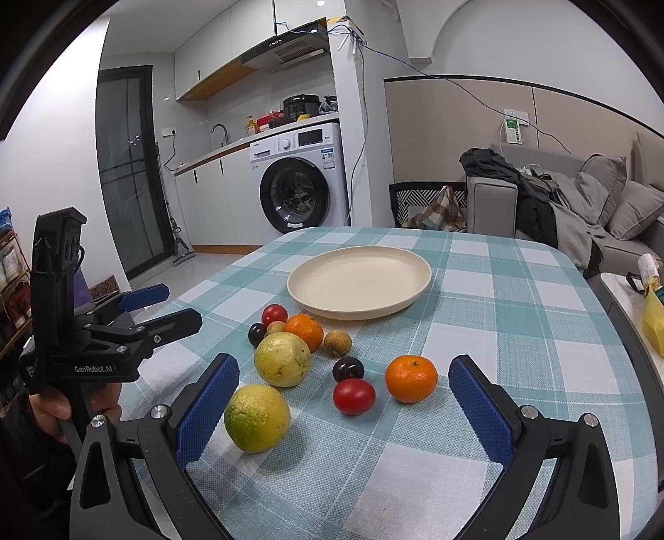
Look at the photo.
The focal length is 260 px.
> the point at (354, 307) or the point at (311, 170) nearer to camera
The point at (354, 307) is closer.
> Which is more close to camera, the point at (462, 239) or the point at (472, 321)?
the point at (472, 321)
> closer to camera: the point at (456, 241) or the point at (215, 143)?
The nearer one is the point at (456, 241).
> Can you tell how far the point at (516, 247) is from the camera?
It's about 42.4cm away.
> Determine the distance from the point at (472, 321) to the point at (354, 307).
roughly 14.2cm
